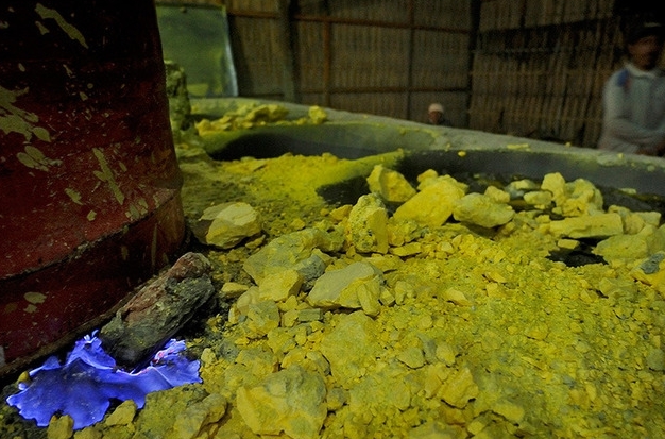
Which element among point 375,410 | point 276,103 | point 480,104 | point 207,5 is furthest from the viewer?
point 480,104

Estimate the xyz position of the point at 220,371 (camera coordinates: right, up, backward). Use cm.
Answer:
(-33, -45, -123)

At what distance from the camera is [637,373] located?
1.10 metres

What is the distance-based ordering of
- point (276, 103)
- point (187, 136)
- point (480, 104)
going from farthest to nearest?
point (480, 104)
point (276, 103)
point (187, 136)

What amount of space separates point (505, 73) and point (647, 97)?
18.7 ft

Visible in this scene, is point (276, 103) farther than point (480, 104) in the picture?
No

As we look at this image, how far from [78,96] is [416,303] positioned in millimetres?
1214

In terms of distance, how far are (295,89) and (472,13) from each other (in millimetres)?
4650

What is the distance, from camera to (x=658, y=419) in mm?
971

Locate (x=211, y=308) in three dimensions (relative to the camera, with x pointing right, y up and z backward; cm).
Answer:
(-44, -32, -151)

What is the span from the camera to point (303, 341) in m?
1.26

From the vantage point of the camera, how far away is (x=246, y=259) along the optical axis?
172 centimetres

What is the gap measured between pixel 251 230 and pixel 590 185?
213 cm

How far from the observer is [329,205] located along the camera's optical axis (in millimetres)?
2442

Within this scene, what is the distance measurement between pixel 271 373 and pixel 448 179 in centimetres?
174

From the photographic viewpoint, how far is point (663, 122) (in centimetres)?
352

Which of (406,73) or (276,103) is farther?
(406,73)

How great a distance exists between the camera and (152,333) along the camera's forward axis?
130 cm

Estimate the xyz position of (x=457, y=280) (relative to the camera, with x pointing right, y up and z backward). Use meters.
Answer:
(0.48, -0.23, -1.54)

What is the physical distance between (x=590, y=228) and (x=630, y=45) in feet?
8.78

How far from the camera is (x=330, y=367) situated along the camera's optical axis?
3.84ft

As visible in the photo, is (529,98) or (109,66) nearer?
(109,66)

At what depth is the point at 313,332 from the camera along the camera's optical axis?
1.30m
